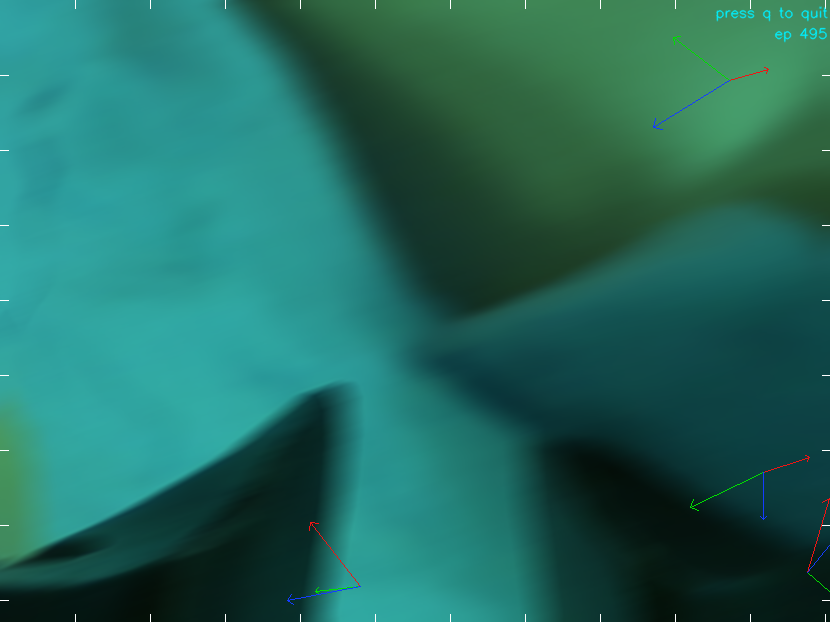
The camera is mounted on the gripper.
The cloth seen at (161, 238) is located 9.9 cm from the end effector's fingertips.
